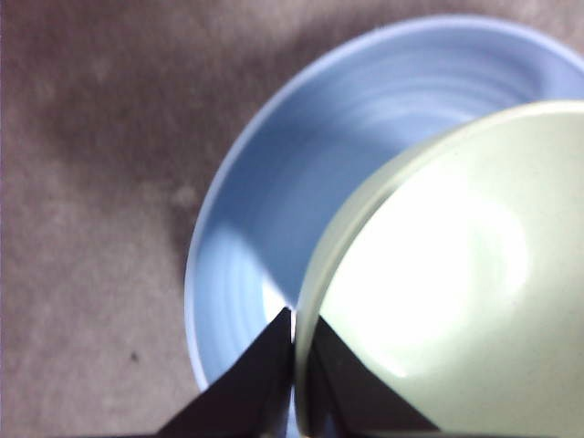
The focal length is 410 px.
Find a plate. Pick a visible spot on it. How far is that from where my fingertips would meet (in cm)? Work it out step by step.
Where the fingertips would meet: at (302, 319), depth ~ 12.3 cm
Plate: at (274, 210), depth ~ 16.2 cm
Forward = object depth - fingertip depth = 16.2 - 12.3 = 3.9 cm
Right of the fingertips ~ -1.1 cm
Down from the fingertips ~ -3.3 cm
Distance = sqrt(forward**2 + right**2 + down**2) = sqrt(3.9**2 + (-1.1)**2 + (-3.3)**2) = 5.2 cm
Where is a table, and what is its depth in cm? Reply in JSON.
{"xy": [83, 182], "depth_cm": 15.3}
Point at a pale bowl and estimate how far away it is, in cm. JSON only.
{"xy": [448, 274], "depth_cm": 17.2}
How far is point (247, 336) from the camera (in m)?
0.166
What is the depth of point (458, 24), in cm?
14.8
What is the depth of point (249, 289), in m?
0.165
